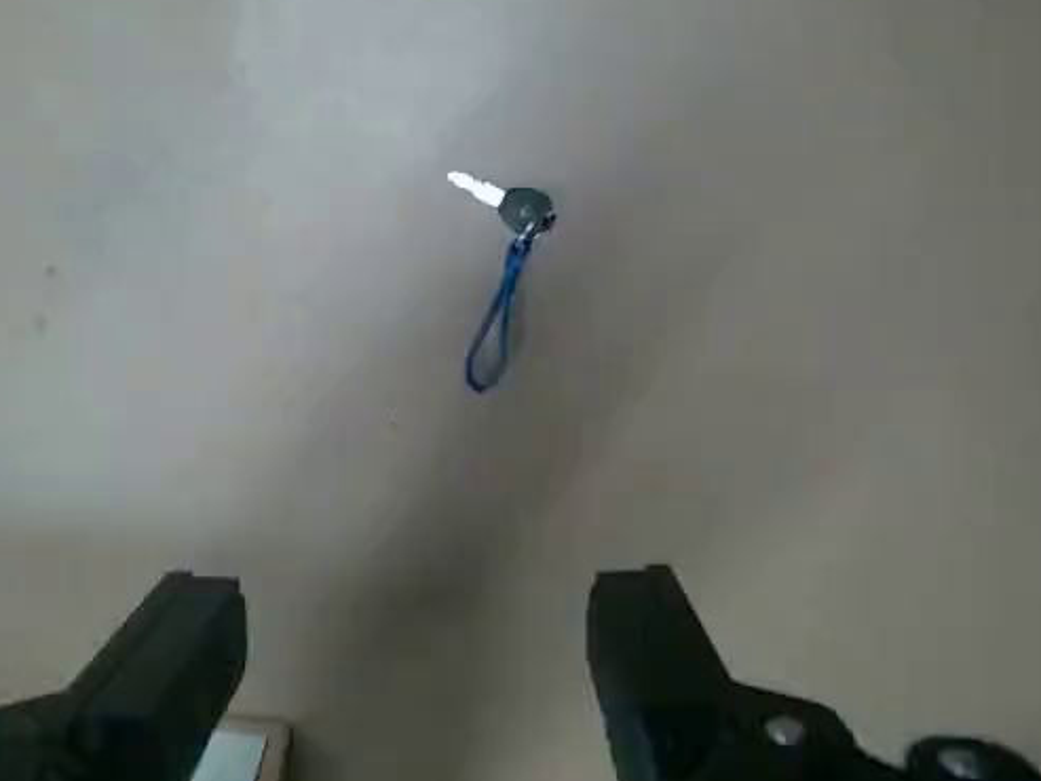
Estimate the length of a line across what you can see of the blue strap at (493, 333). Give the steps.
Physical span ~ 10.1 cm
Endpoints: (479, 392), (518, 234)
Apparent span = sqrt((518 - 479)**2 + (392 - 234)**2) = 163 px
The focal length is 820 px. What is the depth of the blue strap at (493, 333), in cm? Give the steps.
Distance = focal length * physical span / apparent span = 820 * 10.1 / 163 = 50.8 cm
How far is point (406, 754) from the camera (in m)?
0.568
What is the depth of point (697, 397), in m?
0.515
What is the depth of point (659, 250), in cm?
49.2
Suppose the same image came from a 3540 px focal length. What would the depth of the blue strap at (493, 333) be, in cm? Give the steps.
Distance = focal length * physical span / apparent span = 3540 * 10.1 / 163 = 219.3 cm
